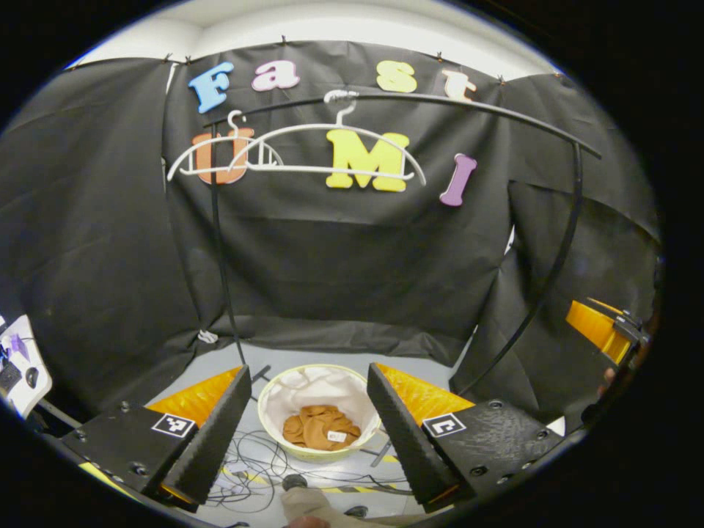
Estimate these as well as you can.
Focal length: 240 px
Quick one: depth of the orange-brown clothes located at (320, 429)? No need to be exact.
65 centimeters.
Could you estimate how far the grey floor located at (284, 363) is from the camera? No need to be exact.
About 123 centimeters from the camera.
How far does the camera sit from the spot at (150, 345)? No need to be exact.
Somewhere near 84 centimeters.
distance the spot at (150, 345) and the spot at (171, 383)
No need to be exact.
~31 centimeters
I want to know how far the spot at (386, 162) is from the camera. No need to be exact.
Looks like 86 centimeters.
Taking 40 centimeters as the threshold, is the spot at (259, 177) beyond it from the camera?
Yes
